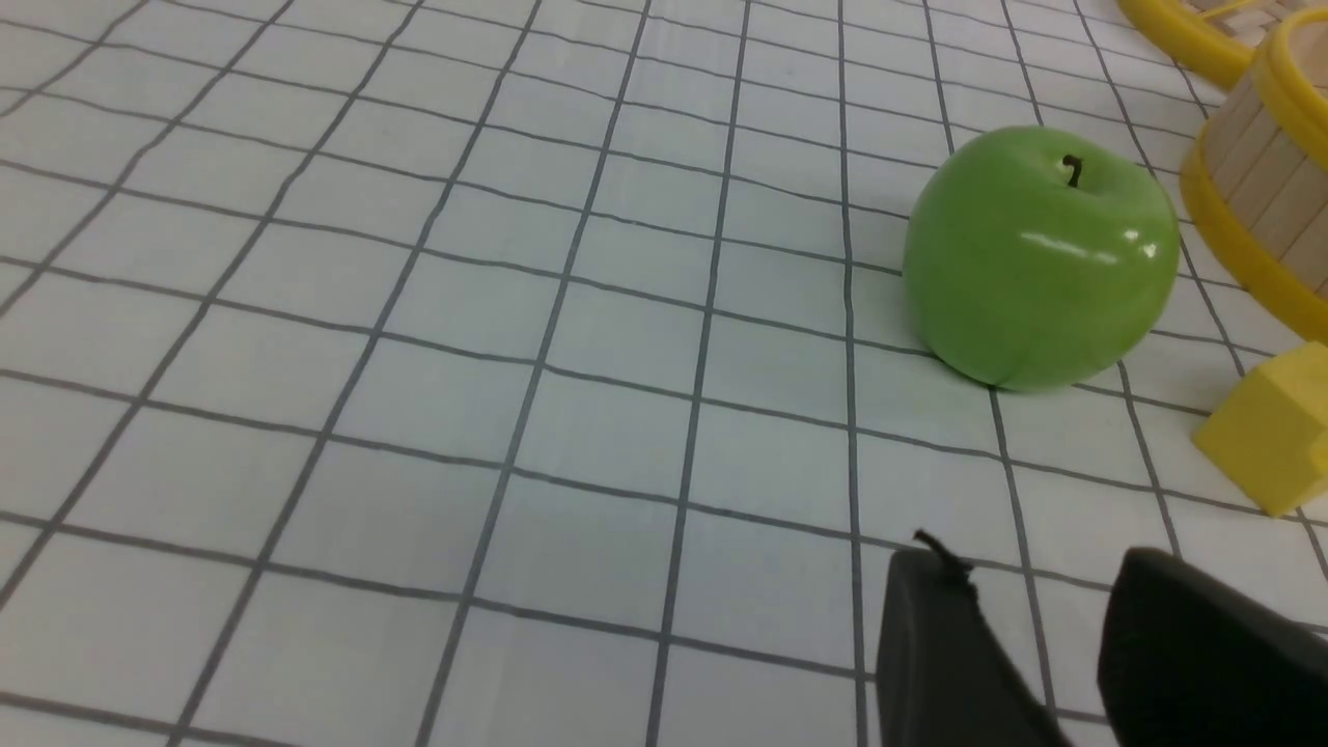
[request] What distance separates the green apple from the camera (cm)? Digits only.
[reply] 25.9
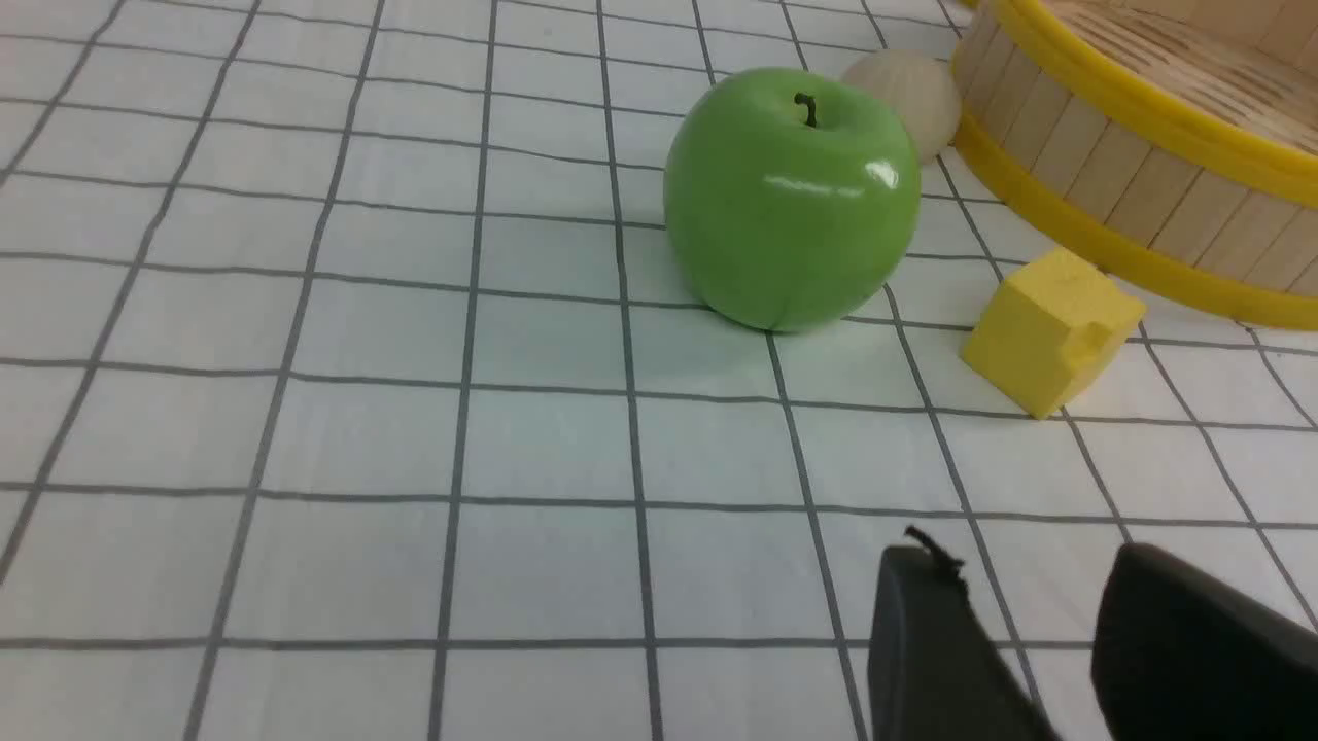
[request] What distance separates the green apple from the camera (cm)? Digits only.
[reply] 25.6
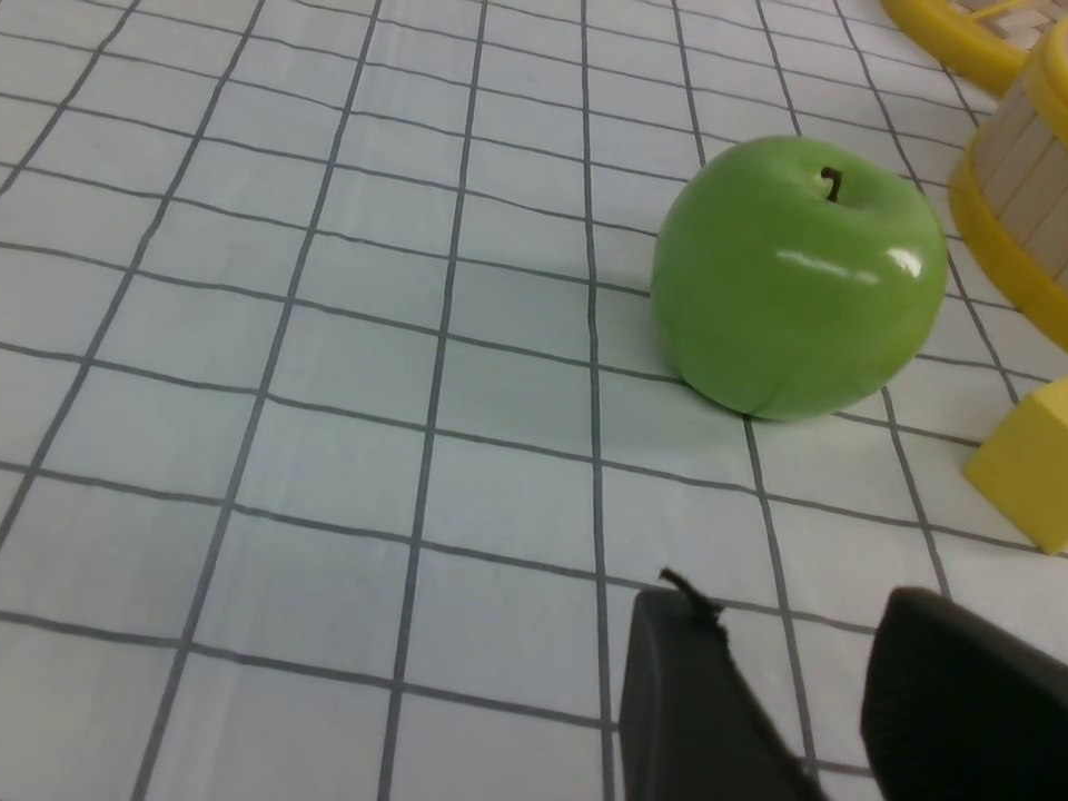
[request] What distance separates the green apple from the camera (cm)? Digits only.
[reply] 25.9
